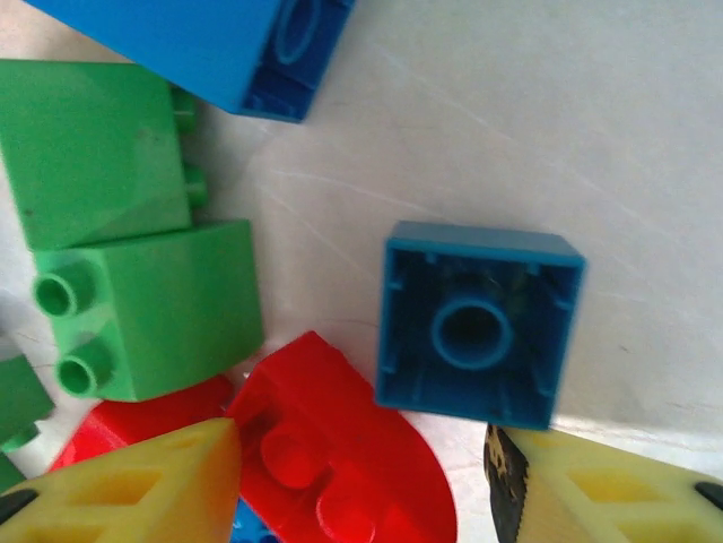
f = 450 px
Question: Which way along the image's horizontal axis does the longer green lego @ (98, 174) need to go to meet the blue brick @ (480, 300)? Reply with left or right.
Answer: Right

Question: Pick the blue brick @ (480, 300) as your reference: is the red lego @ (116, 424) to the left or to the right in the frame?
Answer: Left

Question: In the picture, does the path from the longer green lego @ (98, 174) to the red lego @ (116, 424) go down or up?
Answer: Down

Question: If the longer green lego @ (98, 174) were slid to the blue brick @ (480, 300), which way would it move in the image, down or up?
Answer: Down

